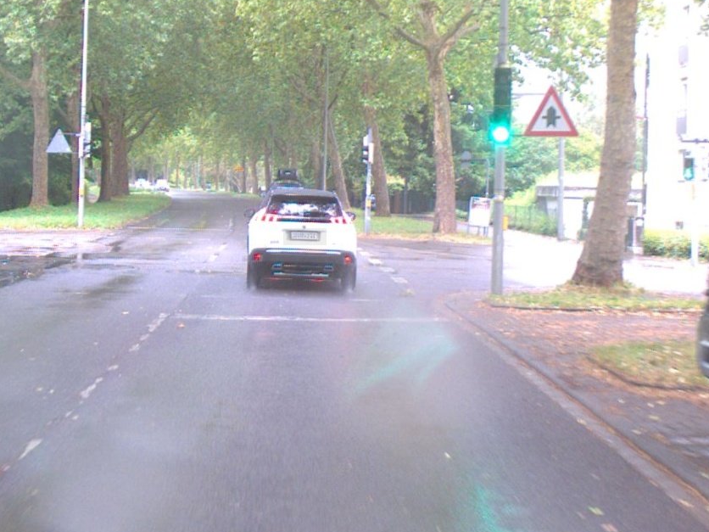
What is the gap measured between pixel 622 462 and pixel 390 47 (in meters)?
43.8

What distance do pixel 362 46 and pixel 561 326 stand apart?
150ft

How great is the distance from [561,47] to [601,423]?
29.2 meters

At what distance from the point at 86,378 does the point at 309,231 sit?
10.0 m

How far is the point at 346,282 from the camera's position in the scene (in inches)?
840

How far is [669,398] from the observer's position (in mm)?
10324

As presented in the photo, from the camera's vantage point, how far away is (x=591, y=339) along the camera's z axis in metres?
14.4

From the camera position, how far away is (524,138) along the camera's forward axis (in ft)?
65.7

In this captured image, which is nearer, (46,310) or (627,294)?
(46,310)

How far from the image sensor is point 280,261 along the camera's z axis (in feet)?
69.0

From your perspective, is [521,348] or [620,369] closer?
[620,369]

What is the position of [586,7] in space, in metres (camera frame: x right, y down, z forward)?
(6.96, -7.38, 40.61)

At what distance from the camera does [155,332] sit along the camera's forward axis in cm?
1492

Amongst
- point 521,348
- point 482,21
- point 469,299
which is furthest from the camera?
point 482,21

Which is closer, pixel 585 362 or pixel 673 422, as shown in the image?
pixel 673 422

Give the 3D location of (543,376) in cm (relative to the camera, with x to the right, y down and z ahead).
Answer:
(160, 89, 1165)

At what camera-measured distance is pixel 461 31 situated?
144 ft

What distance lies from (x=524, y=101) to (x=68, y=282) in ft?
25.4

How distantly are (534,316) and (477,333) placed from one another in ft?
7.69

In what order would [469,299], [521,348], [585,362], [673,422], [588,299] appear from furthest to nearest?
[469,299], [588,299], [521,348], [585,362], [673,422]

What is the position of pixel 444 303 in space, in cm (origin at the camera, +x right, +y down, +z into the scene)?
(130, 51, 1978)

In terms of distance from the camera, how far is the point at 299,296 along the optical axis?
21.0 m

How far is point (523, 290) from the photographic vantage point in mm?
22314
